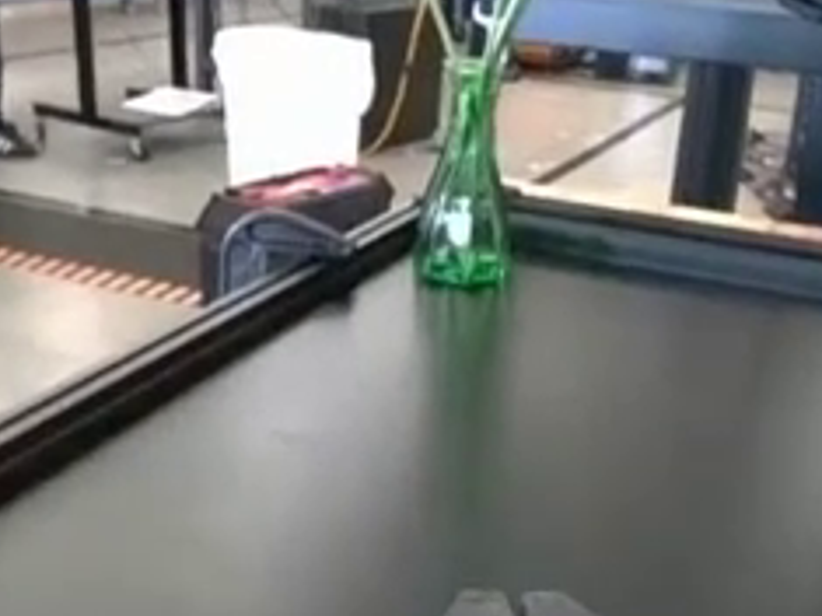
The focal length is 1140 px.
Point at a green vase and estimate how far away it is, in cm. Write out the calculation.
Position in the image: (463, 201)
Edges: (465, 64), (465, 288)
Size in the image = 288 - 64 = 224 px
Real size ≈ 13.2 cm
Depth = focal length * real size / size in the image = 1140 * 13.2 / 224 = 67.2 cm
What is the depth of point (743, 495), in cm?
47.8
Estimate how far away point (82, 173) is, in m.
3.984
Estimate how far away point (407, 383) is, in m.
0.572
